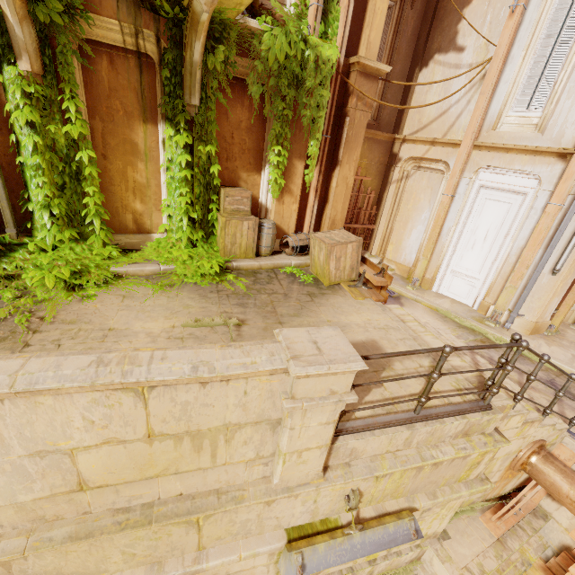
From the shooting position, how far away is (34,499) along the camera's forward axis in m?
2.16

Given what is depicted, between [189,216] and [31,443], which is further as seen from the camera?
[189,216]

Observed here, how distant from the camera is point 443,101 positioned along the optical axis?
8.64 metres

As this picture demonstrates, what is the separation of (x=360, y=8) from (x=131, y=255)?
7.34 metres

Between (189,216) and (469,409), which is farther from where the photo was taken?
(189,216)

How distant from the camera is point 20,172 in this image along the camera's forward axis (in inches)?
202

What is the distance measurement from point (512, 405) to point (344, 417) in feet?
8.35

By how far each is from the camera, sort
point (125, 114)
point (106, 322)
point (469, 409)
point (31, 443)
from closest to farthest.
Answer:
point (31, 443), point (469, 409), point (106, 322), point (125, 114)

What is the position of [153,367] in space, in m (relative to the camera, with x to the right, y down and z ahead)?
(-0.91, 0.54, 1.94)

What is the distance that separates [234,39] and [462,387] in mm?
6874

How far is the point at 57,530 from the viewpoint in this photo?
90.1 inches

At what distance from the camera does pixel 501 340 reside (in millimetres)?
7605

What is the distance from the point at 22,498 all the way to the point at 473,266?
10.5 metres

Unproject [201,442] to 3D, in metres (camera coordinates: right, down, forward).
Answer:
(-0.71, 1.28, 2.37)

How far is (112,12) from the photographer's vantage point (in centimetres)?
452

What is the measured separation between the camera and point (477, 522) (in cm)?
509

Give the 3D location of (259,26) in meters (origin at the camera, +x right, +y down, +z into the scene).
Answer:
(-0.52, -4.80, 5.29)

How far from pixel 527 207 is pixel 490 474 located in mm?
6598

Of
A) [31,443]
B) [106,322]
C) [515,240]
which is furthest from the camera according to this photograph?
[515,240]

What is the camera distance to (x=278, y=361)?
2189mm

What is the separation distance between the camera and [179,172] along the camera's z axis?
5.81m

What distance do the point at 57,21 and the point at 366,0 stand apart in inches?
237

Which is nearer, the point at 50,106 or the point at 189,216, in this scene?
the point at 50,106
